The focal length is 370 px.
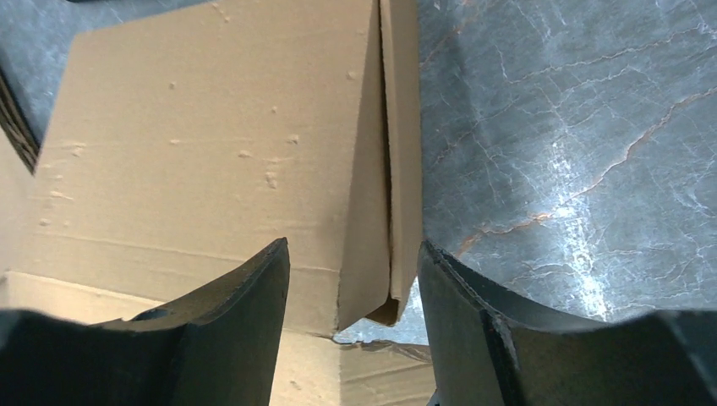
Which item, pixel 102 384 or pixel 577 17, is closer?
pixel 102 384

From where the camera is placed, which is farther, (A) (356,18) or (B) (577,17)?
(B) (577,17)

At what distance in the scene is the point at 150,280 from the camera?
0.198m

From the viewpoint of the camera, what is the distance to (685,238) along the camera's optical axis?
20.4 cm

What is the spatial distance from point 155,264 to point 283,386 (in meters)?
0.095

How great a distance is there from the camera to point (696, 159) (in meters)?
0.195

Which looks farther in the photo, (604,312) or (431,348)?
(604,312)

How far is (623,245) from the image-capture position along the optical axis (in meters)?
0.217

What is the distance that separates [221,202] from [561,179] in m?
0.199

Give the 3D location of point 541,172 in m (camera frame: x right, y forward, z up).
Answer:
(0.115, 0.227, 0.020)

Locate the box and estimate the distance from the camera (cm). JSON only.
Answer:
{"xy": [211, 144], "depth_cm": 19.9}

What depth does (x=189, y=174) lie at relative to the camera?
20.1 cm

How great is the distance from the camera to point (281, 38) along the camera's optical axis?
0.191m

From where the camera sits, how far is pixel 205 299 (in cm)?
8.5

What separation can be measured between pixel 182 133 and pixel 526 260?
230mm

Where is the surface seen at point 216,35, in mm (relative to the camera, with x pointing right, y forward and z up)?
(-82, 212, 98)

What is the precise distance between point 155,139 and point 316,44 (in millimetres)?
114

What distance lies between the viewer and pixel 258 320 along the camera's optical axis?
102mm
